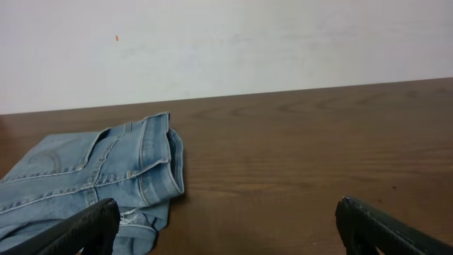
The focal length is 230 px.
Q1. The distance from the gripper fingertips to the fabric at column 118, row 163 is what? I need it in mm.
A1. approx. 230 millimeters

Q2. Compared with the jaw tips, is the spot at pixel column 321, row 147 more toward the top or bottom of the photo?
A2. top

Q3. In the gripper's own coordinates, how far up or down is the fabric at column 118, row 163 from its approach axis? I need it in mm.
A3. down: 91 millimeters

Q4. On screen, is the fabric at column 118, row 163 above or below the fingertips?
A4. above

